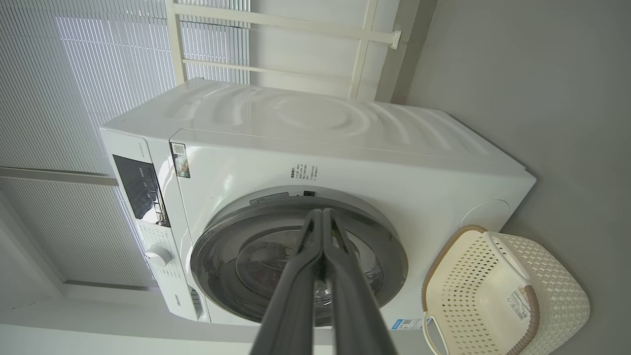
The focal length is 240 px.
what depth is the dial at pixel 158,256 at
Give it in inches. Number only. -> 20.8
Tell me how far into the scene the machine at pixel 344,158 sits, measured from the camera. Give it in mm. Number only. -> 411
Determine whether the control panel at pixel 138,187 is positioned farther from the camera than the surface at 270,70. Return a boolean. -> False
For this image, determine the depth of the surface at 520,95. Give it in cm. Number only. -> 49.6
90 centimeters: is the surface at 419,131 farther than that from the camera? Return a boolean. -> False
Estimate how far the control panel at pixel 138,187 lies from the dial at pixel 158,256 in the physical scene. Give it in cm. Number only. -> 17.6
